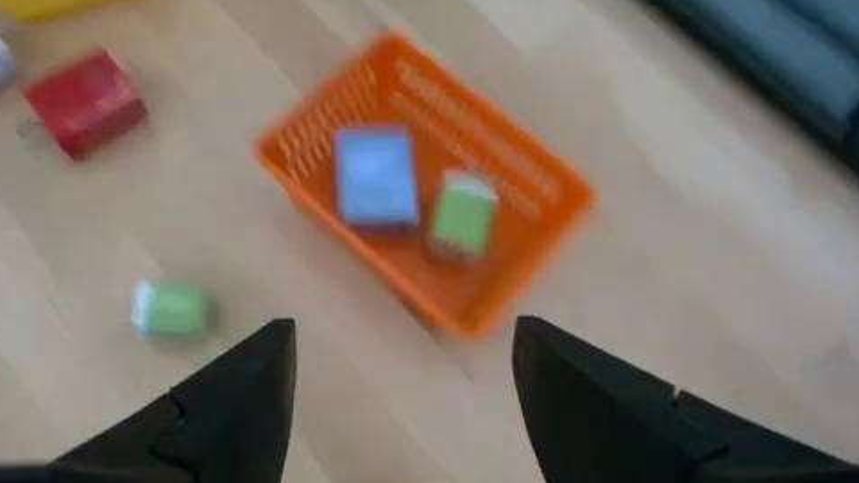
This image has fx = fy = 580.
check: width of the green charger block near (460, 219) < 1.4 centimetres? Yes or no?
No

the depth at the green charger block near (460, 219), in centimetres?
32.0 centimetres or so.

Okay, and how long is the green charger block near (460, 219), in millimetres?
Approximately 48 millimetres.

